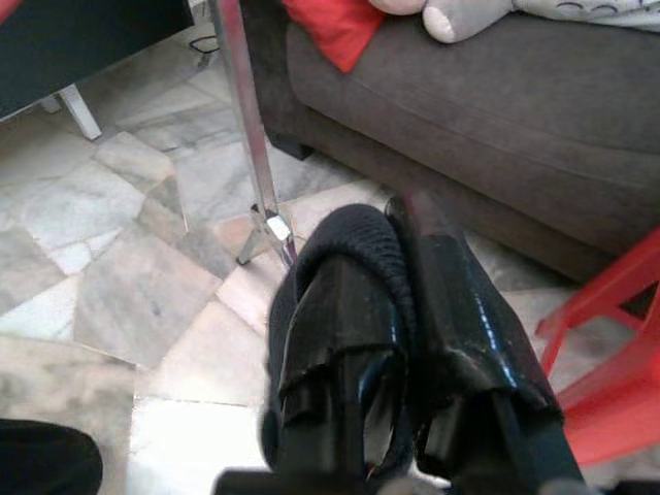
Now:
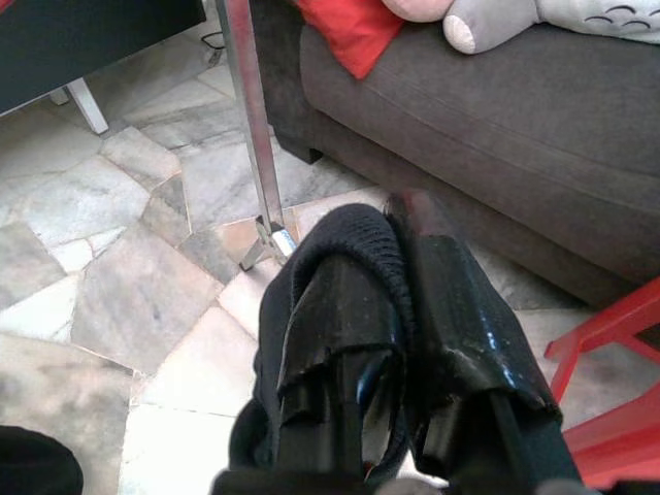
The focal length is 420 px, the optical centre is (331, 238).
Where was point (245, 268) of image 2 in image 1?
[242, 262]
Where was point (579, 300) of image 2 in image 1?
[566, 279]
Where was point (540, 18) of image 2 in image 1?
[514, 6]
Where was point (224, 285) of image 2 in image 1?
[222, 279]
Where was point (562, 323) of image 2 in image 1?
[551, 301]
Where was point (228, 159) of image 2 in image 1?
[221, 159]
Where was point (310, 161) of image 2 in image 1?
[302, 157]
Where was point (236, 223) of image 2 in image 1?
[231, 219]
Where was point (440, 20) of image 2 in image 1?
[420, 12]
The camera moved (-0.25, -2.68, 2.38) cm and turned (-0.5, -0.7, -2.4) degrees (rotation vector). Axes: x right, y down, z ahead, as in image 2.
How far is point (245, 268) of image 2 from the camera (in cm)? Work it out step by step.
Match in image 1: (242, 262)
Lens distortion: small
Corrected for the turn = (242, 262) rotated by (0.5, 0.7, 2.4) degrees = (247, 255)
Shift in y = 255 - 268 = -13 px
Pixels from centre = 255 - 238 = 17 px
Depth = (focal length · move down - pixels from centre · move ahead) / shift = (420 · (-2.68) - 17 · 2.38) / (-13) = (-1125.6 - 40.46) / (-13) = -1166.06 / (-13) = 89.7 cm
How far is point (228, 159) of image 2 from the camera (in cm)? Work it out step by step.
Match in image 1: (221, 159)
Lens distortion: small
Corrected for the turn = (221, 159) rotated by (0.5, 0.7, 2.4) degrees = (230, 151)
Shift in y = 151 - 159 = -8 px, too small to triangulate
Estimated depth ≈ 113.7 cm
